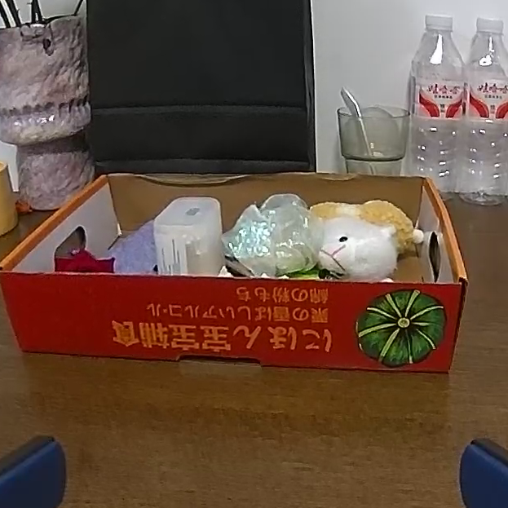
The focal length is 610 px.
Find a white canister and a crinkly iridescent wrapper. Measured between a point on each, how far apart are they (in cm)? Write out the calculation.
White canister: at (187, 234), depth ≈ 45.0 cm
Crinkly iridescent wrapper: at (272, 234), depth ≈ 47.1 cm
Gap across the image ≈ 6.4 cm
Depth gap = 47.1 - 45.0 = 2.1 cm
Distance = √(gap across the image² + depth gap²) = √(6.4² + 2.1²) = 6.7 cm
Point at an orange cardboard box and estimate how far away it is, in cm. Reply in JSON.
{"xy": [231, 332], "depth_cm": 41.5}
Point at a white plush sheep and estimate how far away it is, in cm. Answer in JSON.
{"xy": [358, 250], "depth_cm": 46.8}
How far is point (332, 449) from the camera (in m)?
0.35
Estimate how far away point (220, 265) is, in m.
0.48
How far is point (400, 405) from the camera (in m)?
0.39
